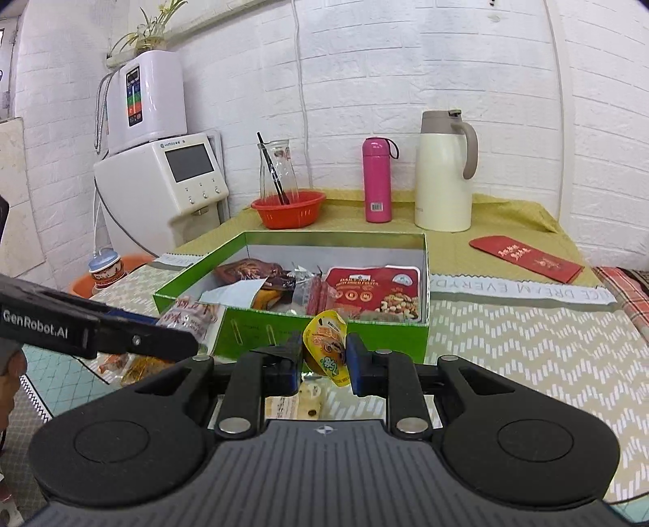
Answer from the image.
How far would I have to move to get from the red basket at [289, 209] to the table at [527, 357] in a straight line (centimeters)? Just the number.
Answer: 55
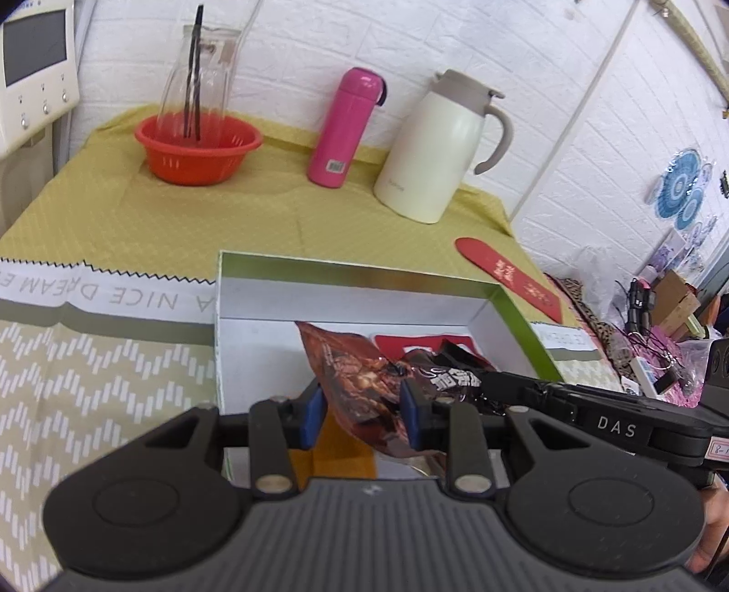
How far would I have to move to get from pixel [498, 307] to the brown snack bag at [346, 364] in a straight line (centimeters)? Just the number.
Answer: 24
